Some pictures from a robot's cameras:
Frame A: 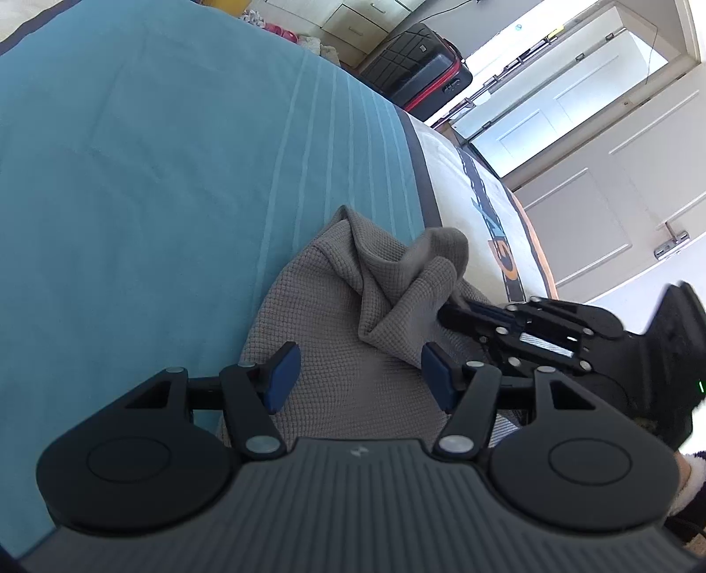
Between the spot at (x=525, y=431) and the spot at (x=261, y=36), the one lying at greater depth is the spot at (x=261, y=36).
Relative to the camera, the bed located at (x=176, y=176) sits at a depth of 7.1 in.
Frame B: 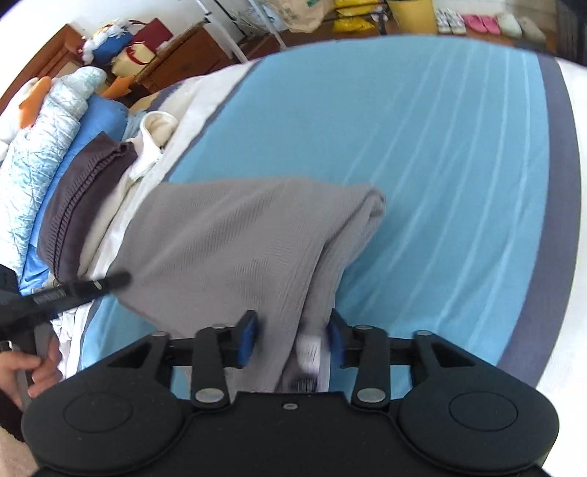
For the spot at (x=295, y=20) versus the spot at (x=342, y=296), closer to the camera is the spot at (x=342, y=296).
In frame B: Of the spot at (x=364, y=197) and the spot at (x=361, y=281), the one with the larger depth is the spot at (x=361, y=281).
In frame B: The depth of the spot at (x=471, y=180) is 6.8 in.
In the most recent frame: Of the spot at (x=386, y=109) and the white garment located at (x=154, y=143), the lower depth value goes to the spot at (x=386, y=109).
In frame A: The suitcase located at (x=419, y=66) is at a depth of 36.5 in.
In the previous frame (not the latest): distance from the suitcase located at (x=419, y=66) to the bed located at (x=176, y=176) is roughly 40.9 in
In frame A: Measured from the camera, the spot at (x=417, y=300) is 7.7 in away.
